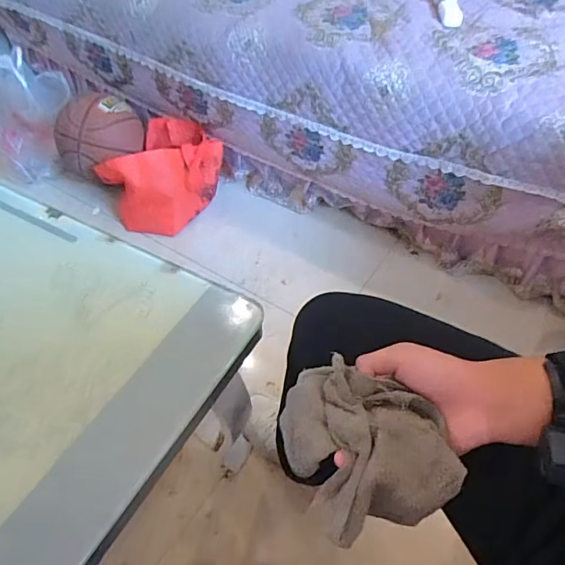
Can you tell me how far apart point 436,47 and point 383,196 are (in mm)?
311

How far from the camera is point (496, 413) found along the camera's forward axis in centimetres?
32.3

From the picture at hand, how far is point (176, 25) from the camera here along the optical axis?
1057mm

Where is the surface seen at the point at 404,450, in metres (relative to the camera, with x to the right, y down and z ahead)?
(0.086, 0.117, 0.323)

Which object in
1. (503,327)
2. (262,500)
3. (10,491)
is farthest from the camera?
(503,327)

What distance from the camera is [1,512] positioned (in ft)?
1.322

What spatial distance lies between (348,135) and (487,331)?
54.8 centimetres

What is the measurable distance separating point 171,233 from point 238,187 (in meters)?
0.235

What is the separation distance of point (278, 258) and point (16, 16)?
0.988 m

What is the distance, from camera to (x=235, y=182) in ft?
4.319

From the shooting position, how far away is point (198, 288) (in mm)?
551

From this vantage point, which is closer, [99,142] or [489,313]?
[489,313]

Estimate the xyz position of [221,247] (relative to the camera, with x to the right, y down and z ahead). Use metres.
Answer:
(-0.152, -0.087, 1.171)

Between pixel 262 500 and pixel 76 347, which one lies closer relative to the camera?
pixel 76 347

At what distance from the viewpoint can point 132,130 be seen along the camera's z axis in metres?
1.236

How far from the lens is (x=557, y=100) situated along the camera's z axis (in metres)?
0.784

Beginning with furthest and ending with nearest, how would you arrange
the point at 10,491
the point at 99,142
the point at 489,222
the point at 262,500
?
the point at 99,142 → the point at 489,222 → the point at 262,500 → the point at 10,491

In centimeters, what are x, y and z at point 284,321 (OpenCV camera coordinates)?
(0.5, 8.9, 106.1)

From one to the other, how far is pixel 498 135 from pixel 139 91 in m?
0.951

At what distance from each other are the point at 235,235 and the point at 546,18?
82.1 centimetres

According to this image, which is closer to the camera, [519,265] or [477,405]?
[477,405]

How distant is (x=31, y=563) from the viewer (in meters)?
0.392

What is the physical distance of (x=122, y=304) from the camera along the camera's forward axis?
0.537 metres
